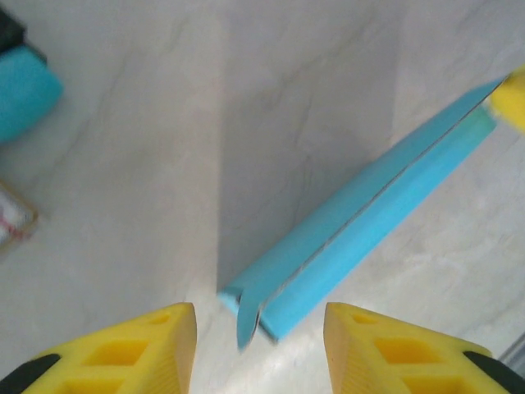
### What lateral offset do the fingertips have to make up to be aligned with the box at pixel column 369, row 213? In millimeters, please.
Roughly 61 millimeters right for the box at pixel column 369, row 213.

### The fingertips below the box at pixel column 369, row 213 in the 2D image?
Yes.

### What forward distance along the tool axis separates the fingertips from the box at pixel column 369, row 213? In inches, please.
About 3.4 inches.

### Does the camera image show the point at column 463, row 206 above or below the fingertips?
In the camera image, the point at column 463, row 206 is above the fingertips.

